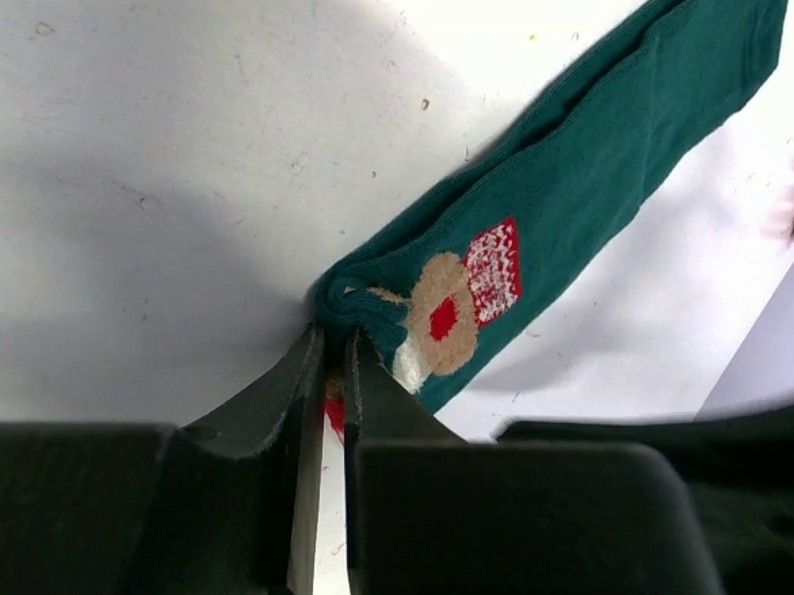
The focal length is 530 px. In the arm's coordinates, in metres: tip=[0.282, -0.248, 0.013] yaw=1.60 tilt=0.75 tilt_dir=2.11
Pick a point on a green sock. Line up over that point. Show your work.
Green sock: at (455, 277)
Going straight down, the gripper lands at: (323, 324)
Offset right in the picture ≈ 0.038 m
Offset up in the picture ≈ 0.009 m
Picture right, in the arm's axes = (cos(yaw), sin(yaw)) = (cos(1.60), sin(1.60)) = (-0.029, 1.000)
Picture up, in the arm's axes = (-sin(yaw), cos(yaw)) = (-1.000, -0.029)
Move = offset right × picture right + offset up × picture up = 0.038 × (-0.029, 1.000) + 0.009 × (-1.000, -0.029) = (-0.010, 0.038) m
Target = tip + move = (0.282, -0.248) + (-0.010, 0.038) = (0.272, -0.210) m
Distance to move = √((-0.010)² + 0.038²) = 0.039 m
Lined up to begin with (within 0.02 m)? 0.039 ≥ 0.02, so no
